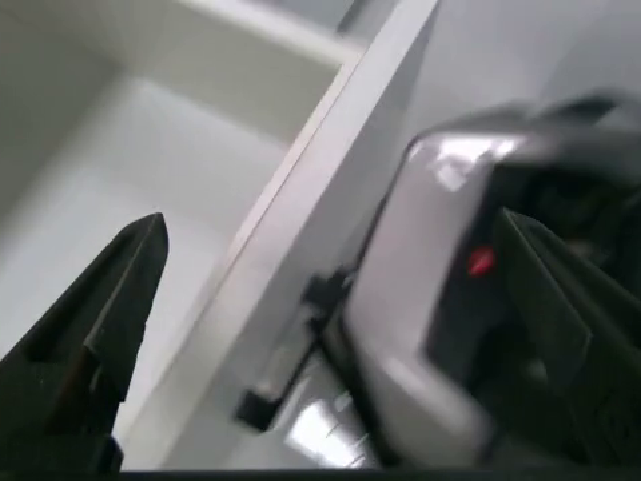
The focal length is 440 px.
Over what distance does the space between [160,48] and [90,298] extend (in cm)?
31.5

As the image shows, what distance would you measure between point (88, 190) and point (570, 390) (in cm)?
39.6

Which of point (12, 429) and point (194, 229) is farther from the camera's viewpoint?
point (194, 229)

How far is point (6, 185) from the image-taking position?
38.6 centimetres

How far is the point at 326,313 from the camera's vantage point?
288 millimetres

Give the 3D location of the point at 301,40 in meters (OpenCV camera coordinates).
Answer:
(-0.012, -0.117, 0.260)

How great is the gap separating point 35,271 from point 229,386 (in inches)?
10.12

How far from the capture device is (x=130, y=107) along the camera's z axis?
40.5 cm

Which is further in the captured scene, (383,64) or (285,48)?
(285,48)

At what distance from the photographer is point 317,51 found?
0.257 m

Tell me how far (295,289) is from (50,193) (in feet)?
0.905

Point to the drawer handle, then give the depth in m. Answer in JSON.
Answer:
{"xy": [289, 361], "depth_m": 0.277}

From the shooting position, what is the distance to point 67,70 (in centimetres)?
41.7

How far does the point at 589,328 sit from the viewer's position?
8.7 cm

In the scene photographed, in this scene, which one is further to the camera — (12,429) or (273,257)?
(273,257)

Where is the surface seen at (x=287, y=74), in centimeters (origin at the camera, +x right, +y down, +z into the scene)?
(-2.2, -10.9, 28.9)

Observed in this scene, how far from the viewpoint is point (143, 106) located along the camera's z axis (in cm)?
40.5

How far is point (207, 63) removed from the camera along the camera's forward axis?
328 mm
